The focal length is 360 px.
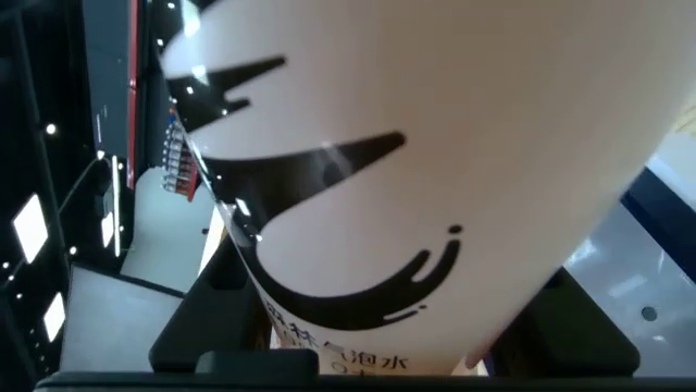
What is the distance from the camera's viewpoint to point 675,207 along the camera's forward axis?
10.2cm

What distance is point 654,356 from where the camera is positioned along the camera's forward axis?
102 mm

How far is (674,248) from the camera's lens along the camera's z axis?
0.10 meters

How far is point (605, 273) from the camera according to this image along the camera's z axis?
0.12 m

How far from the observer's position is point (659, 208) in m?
0.10

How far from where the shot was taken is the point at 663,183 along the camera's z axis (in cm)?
10.6
